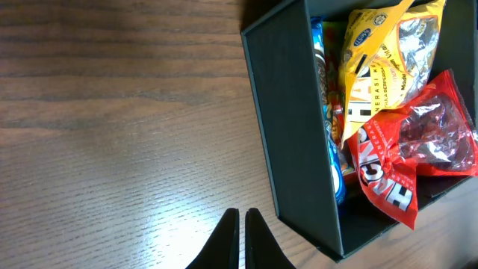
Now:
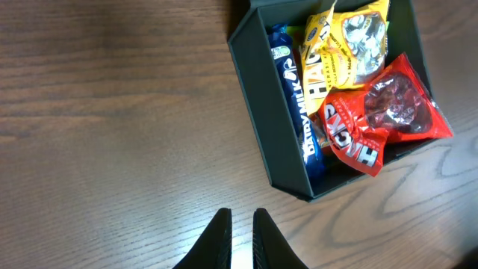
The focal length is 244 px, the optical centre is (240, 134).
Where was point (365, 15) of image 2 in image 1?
[421, 18]
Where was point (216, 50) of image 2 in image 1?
[225, 42]
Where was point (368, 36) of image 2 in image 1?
[421, 46]
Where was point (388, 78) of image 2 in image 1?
[432, 101]
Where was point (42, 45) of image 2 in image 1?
out of view
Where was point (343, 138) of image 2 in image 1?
[373, 172]
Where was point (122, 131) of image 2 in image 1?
[86, 151]
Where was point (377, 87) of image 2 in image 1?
[418, 112]
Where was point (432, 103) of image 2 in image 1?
[475, 135]
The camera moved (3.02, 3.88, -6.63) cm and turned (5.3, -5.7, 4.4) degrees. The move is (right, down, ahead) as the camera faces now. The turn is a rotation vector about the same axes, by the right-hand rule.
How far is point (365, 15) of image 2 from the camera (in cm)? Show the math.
Same point in image 1: (421, 18)
Lens distortion: small
With the camera's turn undone = (421, 18) rotated by (-5.3, 5.7, -4.4) degrees = (443, 22)
Parallax in x = 443 - 365 = 78 px
Pixels from centre = 443 - 240 = 203 px
Depth = (focal length * move right - pixels from centre * move ahead) / parallax = (244 * 3.02 - 203 * (-6.63)) / 78 = (736.88 - (-1345.89)) / 78 = 2082.77 / 78 = 26.7 cm
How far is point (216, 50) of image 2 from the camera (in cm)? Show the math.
Same point in image 1: (225, 42)
Lens distortion: small
With the camera's turn undone = (225, 42) rotated by (-5.3, 5.7, -4.4) degrees = (243, 68)
Parallax in x = 243 - 216 = 27 px
Pixels from centre = 243 - 240 = 3 px
Depth = (focal length * move right - pixels from centre * move ahead) / parallax = (244 * 3.02 - 3 * (-6.63)) / 27 = (736.88 - (-19.89)) / 27 = 756.77 / 27 = 28.0 cm
